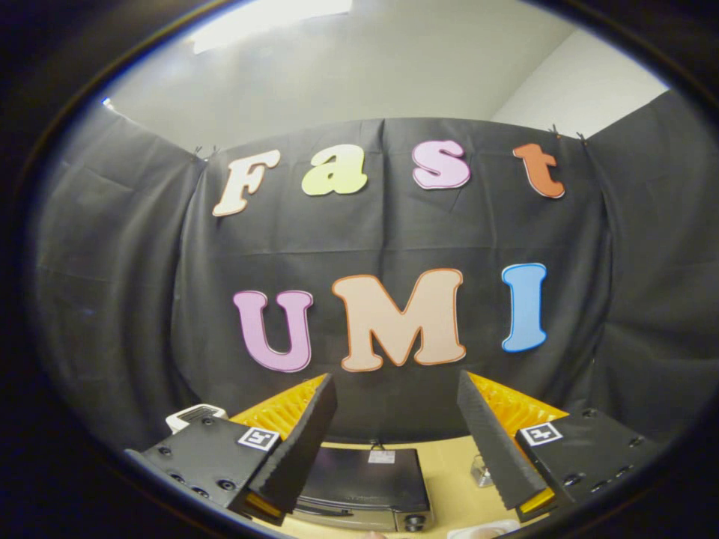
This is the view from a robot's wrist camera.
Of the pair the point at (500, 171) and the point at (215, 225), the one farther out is the point at (215, 225).
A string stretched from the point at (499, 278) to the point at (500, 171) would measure four hundred twenty-one millimetres.
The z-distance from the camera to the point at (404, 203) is six hundred ninety-one millimetres.
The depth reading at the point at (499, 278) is six hundred sixteen millimetres.
